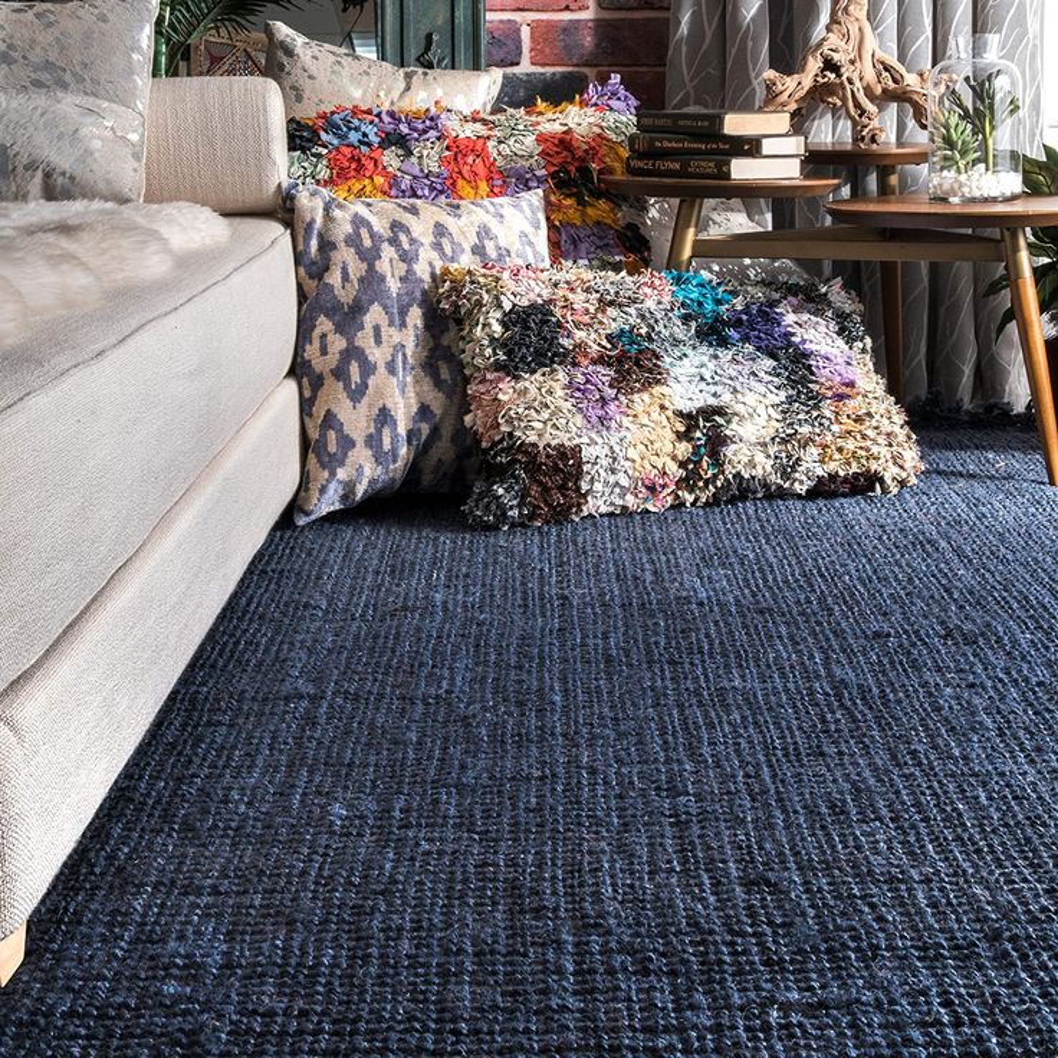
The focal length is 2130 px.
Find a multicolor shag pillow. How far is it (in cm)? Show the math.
Pixel: (667, 394)
Endpoints: (469, 377), (900, 411)
Apparent span = sqrt((900 - 469)^2 + (411 - 377)^2) = 432 px
True span: about 55.6 cm
Depth = focal length * true span / apparent span = 2130 * 55.6 / 432 = 274.1 cm
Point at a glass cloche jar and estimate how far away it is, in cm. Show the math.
Pixel: (975, 124)
Endpoints: (973, 201), (978, 33)
Apparent span = sqrt((978 - 973)^2 + (201 - 33)^2) = 168 px
True span: about 22.5 cm
Depth = focal length * true span / apparent span = 2130 * 22.5 / 168 = 285.3 cm
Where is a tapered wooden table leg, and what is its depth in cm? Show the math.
Pixel: (891, 301)
Endpoints: (886, 166), (900, 401)
Apparent span = sqrt((900 - 886)^2 + (401 - 166)^2) = 235 px
True span: about 35.7 cm
Depth = focal length * true span / apparent span = 2130 * 35.7 / 235 = 323.6 cm
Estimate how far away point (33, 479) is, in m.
1.811
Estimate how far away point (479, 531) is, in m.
2.686
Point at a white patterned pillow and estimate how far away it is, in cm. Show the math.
Pixel: (391, 338)
Endpoints: (351, 505), (420, 203)
Apparent span = sqrt((420 - 351)^2 + (505 - 203)^2) = 310 px
True span: about 39.7 cm
Depth = focal length * true span / apparent span = 2130 * 39.7 / 310 = 272.8 cm
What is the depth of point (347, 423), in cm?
270.6
